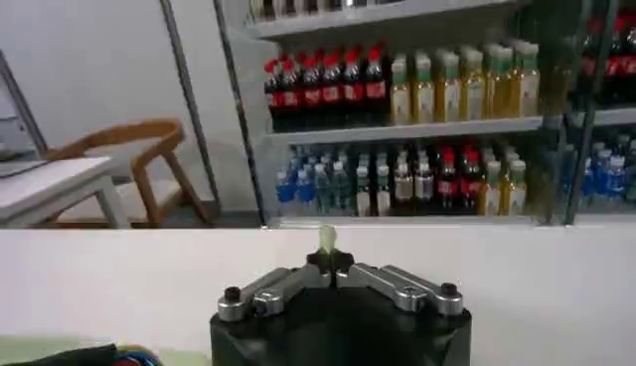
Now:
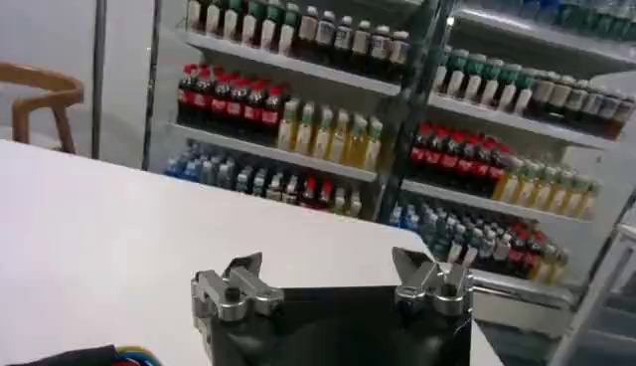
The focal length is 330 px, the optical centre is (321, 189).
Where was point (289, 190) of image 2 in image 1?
[423, 170]
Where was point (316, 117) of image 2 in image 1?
[435, 69]
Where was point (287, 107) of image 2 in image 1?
[396, 70]
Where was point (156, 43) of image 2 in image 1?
[229, 52]
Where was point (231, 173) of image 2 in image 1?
[347, 169]
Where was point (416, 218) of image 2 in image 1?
[620, 159]
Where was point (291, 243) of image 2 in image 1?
[566, 336]
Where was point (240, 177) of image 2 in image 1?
[360, 171]
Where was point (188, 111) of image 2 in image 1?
[282, 115]
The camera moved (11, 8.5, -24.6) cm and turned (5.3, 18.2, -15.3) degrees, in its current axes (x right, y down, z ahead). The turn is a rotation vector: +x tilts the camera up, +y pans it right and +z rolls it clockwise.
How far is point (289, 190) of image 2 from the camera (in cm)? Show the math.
Same point in image 1: (423, 170)
Lens distortion: small
With the camera's turn undone = (423, 170) rotated by (-5.3, -18.2, 15.3) degrees = (314, 213)
Shift in x = 314 - 289 = 25 px
Pixels from centre = 314 - 321 = -7 px
Depth = (focal length × move right - pixels from centre × move ahead) / shift = (330 × 11 - (-7) × (-24.6)) / 25 = (3630 - 172.2) / 25 = 3457.8 / 25 = 138.3 cm
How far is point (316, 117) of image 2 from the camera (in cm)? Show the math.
Same point in image 1: (435, 69)
Lens distortion: small
With the camera's turn undone = (435, 69) rotated by (-5.3, -18.2, 15.3) degrees = (347, 127)
Shift in x = 347 - 316 = 31 px
Pixels from centre = 347 - 321 = 26 px
Depth = (focal length × move right - pixels from centre × move ahead) / shift = (330 × 11 - 26 × (-24.6)) / 31 = (3630 - (-639.6)) / 31 = 4269.6 / 31 = 137.7 cm
